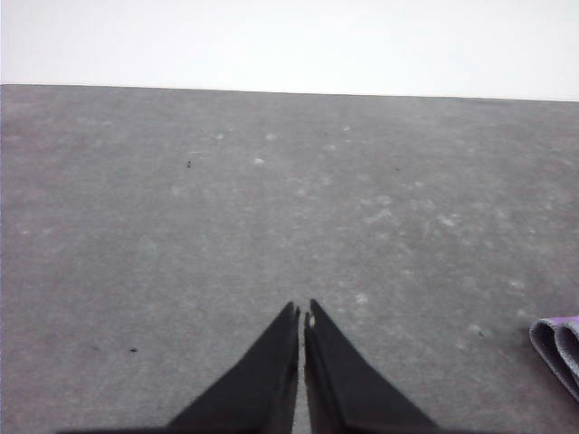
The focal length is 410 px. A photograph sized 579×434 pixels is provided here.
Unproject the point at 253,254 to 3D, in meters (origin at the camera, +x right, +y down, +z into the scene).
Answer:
(-0.039, 0.031, 0.333)

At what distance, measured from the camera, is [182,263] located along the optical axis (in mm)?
317

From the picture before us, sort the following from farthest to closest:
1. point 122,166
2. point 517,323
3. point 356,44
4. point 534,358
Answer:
point 356,44 → point 122,166 → point 517,323 → point 534,358

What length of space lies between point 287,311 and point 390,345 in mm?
166

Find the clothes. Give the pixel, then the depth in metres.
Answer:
[561,342], 0.237 metres

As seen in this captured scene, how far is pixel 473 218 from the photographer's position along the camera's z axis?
403mm

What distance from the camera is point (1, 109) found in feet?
1.840

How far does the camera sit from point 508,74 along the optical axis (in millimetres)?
742

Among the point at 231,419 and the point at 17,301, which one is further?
the point at 17,301

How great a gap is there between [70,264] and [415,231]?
28.6 centimetres

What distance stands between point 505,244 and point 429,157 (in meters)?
0.181

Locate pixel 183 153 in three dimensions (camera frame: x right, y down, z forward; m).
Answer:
(-0.138, -0.074, 0.482)

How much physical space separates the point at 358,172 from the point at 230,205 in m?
0.161

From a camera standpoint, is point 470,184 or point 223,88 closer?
point 470,184

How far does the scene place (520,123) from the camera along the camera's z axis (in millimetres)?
656

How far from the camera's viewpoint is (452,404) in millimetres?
232

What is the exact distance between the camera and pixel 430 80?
0.731m

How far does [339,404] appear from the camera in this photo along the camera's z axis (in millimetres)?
74
